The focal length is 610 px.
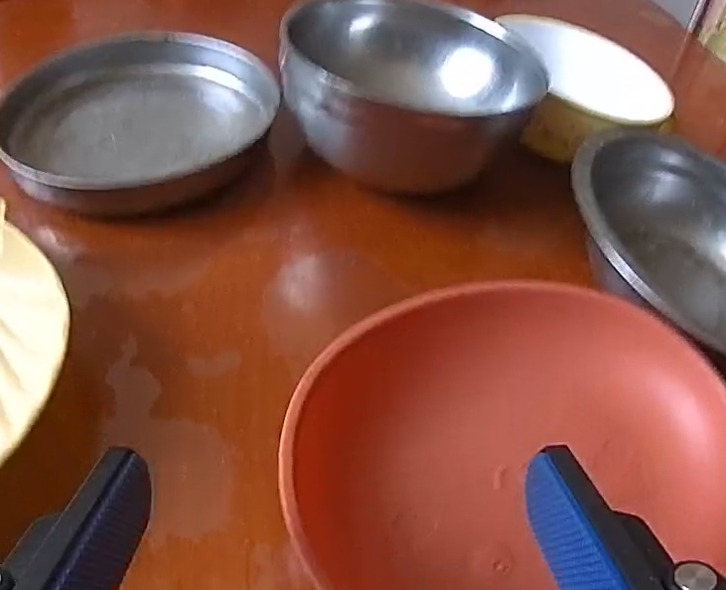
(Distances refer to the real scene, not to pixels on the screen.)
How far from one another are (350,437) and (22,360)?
0.11 m

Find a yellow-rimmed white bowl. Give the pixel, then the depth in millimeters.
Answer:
(598, 86), 346 millimeters

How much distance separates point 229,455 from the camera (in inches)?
7.04

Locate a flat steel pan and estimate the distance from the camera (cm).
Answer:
(136,121), 27.9 cm

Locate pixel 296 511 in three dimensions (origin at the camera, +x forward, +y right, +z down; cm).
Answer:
(13.8, -1.6, 5.1)

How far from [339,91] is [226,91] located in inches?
4.52

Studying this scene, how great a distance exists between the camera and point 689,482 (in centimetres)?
18.0

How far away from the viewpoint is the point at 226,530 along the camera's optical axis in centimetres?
16.3

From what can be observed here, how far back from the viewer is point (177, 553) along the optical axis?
0.15 m

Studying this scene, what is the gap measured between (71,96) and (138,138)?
5.7 centimetres

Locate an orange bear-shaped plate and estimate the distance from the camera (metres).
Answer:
(489,454), 0.187 metres

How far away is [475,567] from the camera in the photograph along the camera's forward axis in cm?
16.3

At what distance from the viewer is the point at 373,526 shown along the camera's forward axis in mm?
159

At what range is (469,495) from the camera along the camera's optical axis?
0.18m

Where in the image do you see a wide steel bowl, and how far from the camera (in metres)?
(707, 245), 0.281 metres

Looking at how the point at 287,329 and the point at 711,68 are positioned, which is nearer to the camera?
the point at 287,329

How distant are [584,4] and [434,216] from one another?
41.0cm

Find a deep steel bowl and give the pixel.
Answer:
(409, 86)

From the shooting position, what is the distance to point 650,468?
7.49 inches

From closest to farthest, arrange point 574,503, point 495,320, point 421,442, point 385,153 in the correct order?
1. point 574,503
2. point 421,442
3. point 495,320
4. point 385,153

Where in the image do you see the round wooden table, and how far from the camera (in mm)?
(201,295), 218 mm

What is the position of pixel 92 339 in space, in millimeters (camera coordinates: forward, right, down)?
(197, -94, 15)

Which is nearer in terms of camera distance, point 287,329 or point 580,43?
point 287,329
